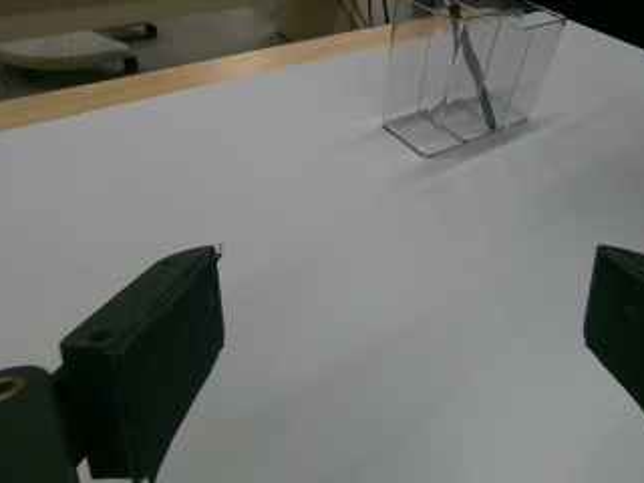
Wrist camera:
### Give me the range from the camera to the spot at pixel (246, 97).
~38.6 cm.

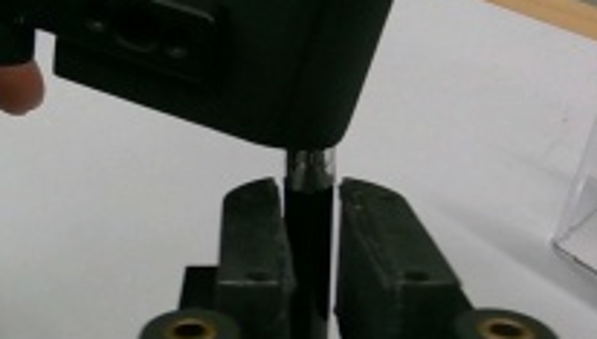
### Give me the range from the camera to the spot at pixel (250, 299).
~7.6 cm.

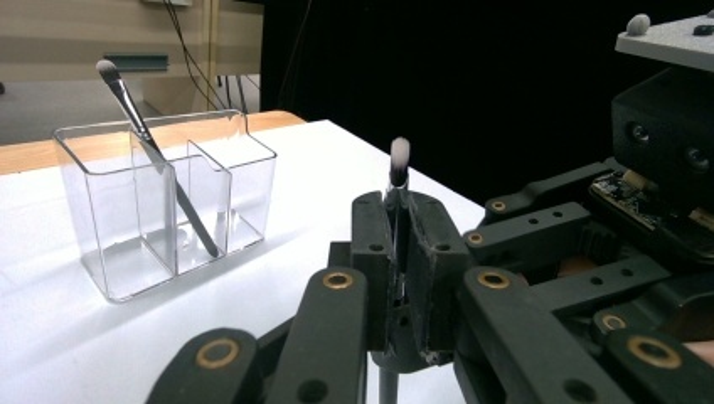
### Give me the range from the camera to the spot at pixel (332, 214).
~38.7 cm.

